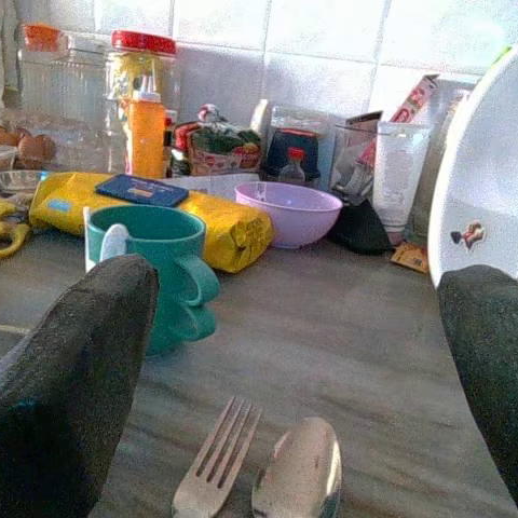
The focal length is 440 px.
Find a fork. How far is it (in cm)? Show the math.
Pixel: (218, 463)
Opposite edges: (199, 453), (237, 475)
Span in the image = √((237 - 199)² + (475 - 453)²) = 44 px
Actual span ≈ 2.4 cm
Distance from the camera = focal length × actual span / span in the image = 440 × 2.4 / 44 = 24.0 cm
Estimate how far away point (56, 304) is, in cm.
7.4
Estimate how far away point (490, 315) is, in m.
0.08
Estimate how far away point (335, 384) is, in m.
0.31
